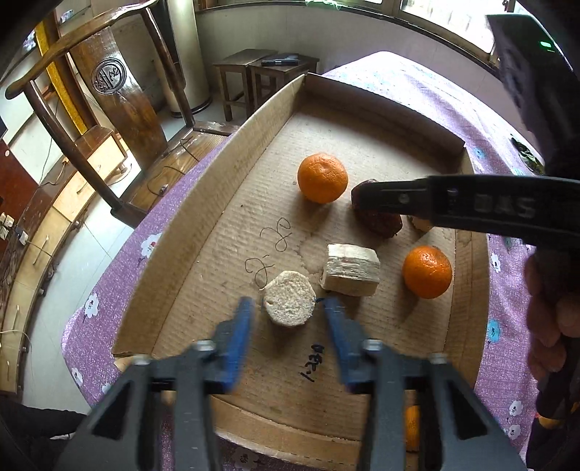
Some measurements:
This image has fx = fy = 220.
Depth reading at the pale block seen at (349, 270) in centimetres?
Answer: 11.6
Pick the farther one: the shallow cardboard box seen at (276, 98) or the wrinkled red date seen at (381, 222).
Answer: shallow cardboard box
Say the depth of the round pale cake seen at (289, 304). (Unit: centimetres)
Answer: 11.2
